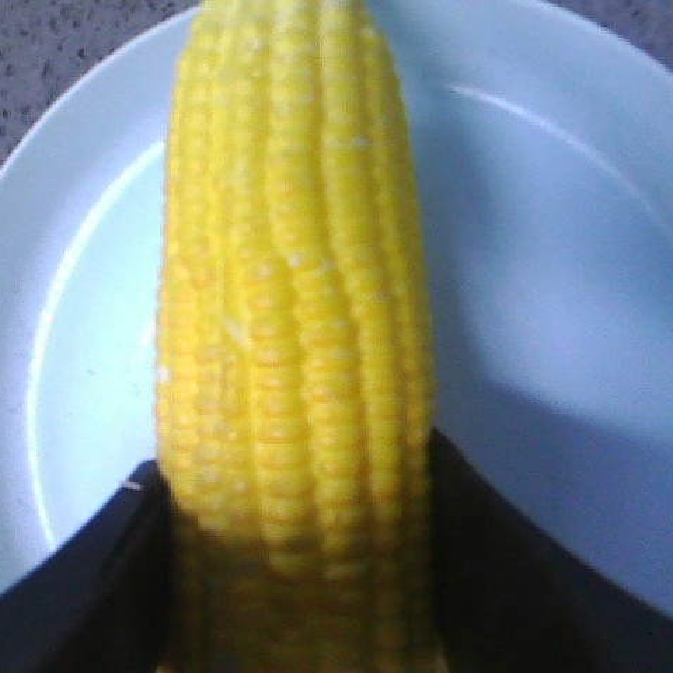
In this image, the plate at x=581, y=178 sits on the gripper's right.
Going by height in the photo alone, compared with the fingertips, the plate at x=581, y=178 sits higher.
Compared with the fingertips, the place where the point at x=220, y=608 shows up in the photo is lower.
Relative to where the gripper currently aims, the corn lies 0.2 centimeters to the left and 2.4 centimeters up.
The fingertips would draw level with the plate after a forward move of 4.0 centimeters.
